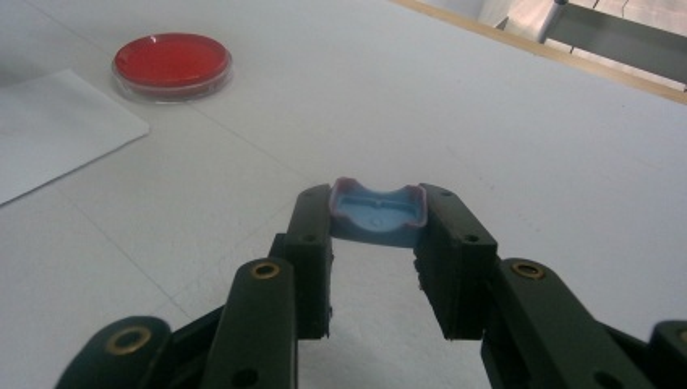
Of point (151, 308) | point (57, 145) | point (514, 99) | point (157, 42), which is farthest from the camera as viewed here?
point (514, 99)

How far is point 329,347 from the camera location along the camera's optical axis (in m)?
0.138

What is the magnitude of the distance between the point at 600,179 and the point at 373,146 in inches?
5.95

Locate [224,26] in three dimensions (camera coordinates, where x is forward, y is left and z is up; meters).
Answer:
(0.328, 0.111, 0.156)

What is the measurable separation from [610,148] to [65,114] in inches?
14.60

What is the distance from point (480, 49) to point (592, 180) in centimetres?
18.7

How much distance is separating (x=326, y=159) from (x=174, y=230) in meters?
0.093

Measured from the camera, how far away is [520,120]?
268 mm

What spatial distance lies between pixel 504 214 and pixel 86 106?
0.266 metres

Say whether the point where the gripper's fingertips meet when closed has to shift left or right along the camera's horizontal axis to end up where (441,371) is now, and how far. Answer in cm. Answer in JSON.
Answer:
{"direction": "right", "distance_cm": 2.9}

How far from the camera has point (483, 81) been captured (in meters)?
0.306

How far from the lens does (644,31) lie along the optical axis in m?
1.314

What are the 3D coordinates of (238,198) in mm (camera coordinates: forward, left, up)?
(186, 55, -3)

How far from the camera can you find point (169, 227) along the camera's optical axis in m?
0.169

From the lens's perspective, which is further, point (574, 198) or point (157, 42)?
point (157, 42)

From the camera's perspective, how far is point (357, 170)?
8.27 inches

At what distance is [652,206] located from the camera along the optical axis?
0.216 metres

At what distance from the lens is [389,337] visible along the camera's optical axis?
5.63 inches

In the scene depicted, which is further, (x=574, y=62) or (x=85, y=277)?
(x=574, y=62)

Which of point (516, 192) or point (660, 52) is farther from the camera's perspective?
point (660, 52)

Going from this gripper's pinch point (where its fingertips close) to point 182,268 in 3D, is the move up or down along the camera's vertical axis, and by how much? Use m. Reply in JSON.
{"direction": "down", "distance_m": 0.026}

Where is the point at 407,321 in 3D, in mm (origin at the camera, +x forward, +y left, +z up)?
(149, -27, -54)

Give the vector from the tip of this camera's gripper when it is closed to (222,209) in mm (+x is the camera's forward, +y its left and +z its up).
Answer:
(67, 70, -2)

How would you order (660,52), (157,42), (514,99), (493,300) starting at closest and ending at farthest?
(493,300), (157,42), (514,99), (660,52)

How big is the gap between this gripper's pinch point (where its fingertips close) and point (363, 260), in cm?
6.1

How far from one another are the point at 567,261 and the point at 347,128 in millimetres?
149

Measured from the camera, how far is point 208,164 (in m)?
0.201
